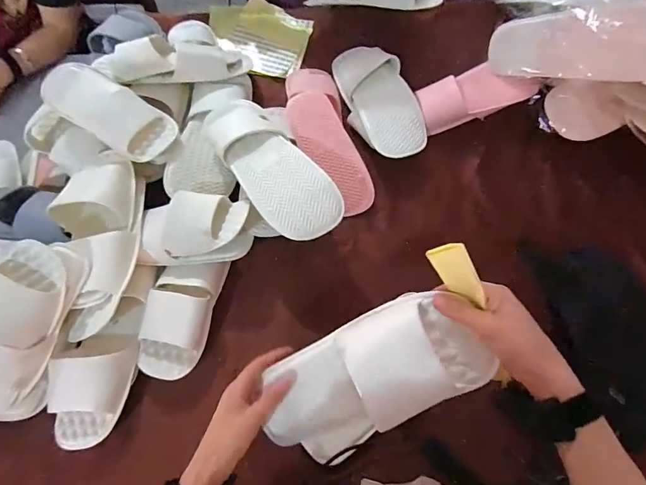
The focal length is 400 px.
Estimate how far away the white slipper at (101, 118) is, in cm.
67.2
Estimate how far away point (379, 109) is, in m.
0.73
